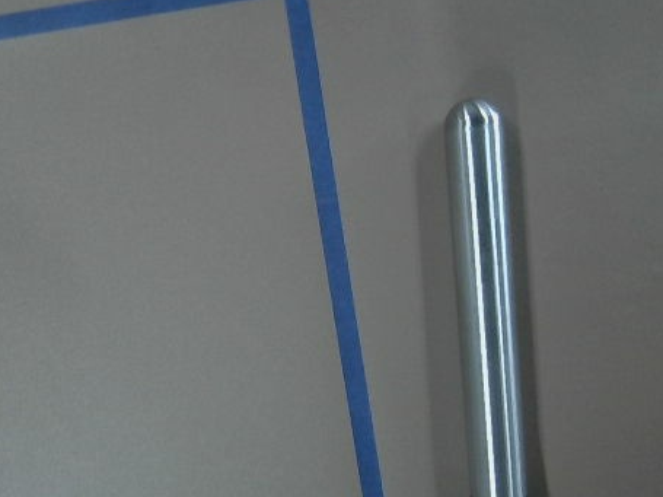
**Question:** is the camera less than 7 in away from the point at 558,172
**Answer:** No

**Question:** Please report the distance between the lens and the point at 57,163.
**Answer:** Along the camera's viewing axis, the point at 57,163 is 292 mm out.

